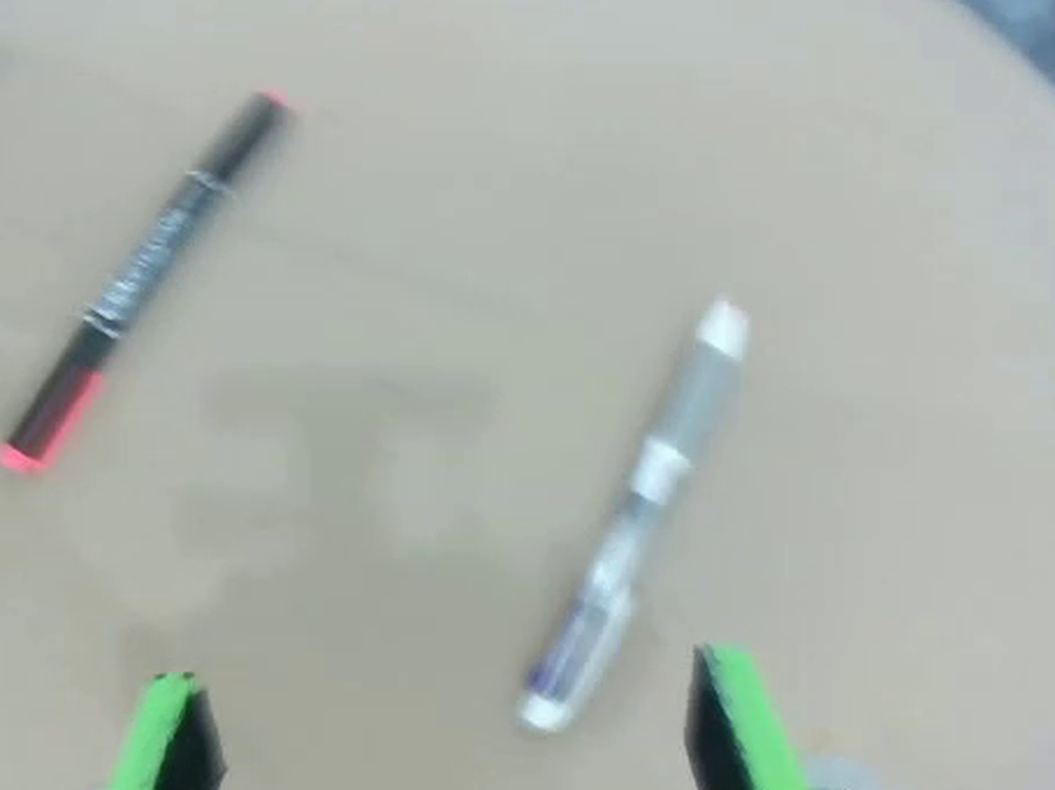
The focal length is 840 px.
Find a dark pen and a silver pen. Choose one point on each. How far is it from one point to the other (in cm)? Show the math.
Dark pen: pixel (73, 385), depth ≈ 22.1 cm
Silver pen: pixel (562, 682), depth ≈ 24.7 cm
Offset in the image plane ≈ 16.5 cm
Depth offset = 24.7 - 22.1 = 2.6 cm
Straight-line distance = √(offset in the image plane² + depth offset²) = √(16.5² + 2.6²) = 16.7 cm
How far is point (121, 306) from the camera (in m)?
0.221
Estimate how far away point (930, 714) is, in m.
0.272
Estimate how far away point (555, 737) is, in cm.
25.2
